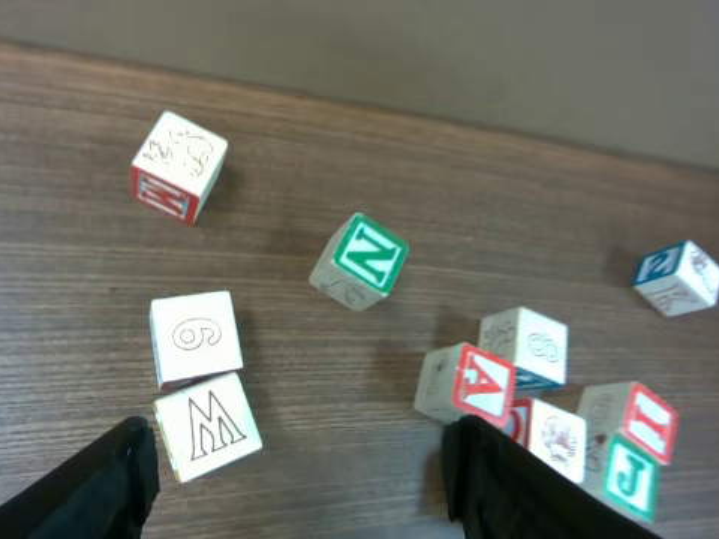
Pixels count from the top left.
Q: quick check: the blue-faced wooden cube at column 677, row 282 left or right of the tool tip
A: right
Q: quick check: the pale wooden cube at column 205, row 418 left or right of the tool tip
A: left
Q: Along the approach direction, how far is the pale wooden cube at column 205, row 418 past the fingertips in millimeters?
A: 62 mm
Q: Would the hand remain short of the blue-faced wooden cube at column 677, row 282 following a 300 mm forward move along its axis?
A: no
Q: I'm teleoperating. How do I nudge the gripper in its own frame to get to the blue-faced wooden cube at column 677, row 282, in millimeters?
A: right 214 mm / down 56 mm / forward 177 mm
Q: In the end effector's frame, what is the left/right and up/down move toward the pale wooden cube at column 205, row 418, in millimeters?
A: left 36 mm / down 51 mm
